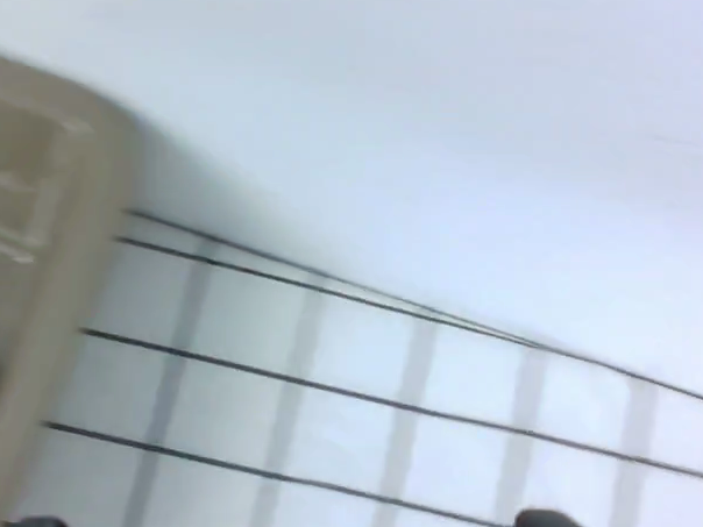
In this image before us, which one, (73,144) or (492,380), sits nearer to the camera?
(73,144)

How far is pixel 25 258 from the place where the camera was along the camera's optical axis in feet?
1.281

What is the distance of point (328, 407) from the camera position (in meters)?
0.402

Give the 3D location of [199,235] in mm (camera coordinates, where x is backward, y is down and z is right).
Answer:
(-411, -11, -59)

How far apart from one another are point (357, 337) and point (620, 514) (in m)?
0.122

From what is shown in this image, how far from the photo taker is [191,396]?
39.2 cm

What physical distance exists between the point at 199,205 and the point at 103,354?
2.64 inches

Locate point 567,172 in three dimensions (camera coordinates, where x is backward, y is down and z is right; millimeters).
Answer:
(-290, -24, 57)

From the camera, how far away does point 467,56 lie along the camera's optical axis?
0.251 m

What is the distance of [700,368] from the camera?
401 mm

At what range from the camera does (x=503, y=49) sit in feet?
0.800

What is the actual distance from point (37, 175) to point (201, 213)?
0.215 ft

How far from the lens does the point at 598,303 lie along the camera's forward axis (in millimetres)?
369

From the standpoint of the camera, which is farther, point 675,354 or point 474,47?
point 675,354

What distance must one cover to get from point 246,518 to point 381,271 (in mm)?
105

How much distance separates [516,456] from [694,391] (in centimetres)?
7.5

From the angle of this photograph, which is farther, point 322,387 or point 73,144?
point 322,387

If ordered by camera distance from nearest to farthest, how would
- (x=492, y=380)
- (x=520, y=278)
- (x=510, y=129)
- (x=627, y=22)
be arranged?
1. (x=627, y=22)
2. (x=510, y=129)
3. (x=520, y=278)
4. (x=492, y=380)

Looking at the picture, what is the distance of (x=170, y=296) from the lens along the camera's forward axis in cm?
40.0

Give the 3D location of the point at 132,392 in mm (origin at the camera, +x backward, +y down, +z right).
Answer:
(-387, 48, -82)

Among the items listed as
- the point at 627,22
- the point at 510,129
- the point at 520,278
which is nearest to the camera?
the point at 627,22

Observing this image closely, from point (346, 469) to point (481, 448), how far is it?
0.177 ft

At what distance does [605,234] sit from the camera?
31.9cm
